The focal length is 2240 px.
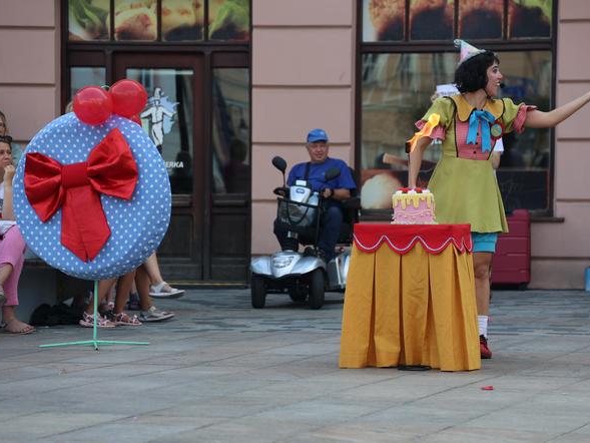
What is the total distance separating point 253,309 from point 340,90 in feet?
14.3

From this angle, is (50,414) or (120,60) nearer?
(50,414)

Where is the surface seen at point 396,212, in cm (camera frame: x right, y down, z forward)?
(60, -5, 1326)

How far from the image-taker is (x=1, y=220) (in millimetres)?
17183

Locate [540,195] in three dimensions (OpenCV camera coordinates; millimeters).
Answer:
(2680, -279, 24496)

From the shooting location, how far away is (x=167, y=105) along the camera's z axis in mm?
25247

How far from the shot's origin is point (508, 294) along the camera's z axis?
23398mm

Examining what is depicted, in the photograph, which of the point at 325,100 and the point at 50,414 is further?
the point at 325,100

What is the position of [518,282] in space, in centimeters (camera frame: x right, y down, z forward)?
(238, 64, 2387)

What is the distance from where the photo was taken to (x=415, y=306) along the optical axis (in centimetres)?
1298

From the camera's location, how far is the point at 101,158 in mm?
14953

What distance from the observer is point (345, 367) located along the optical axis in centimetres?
1310

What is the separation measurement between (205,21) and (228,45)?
1.23ft

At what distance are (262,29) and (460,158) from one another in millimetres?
10627

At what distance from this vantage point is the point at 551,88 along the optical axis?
2436 cm

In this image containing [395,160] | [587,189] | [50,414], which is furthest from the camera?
[587,189]

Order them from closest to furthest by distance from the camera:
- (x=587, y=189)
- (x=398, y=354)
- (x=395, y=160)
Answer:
(x=398, y=354)
(x=395, y=160)
(x=587, y=189)

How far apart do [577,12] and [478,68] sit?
1016 centimetres

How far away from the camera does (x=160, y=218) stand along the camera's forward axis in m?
14.9

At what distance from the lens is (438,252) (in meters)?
12.9

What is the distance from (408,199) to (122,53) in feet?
40.9

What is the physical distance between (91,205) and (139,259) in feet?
1.57
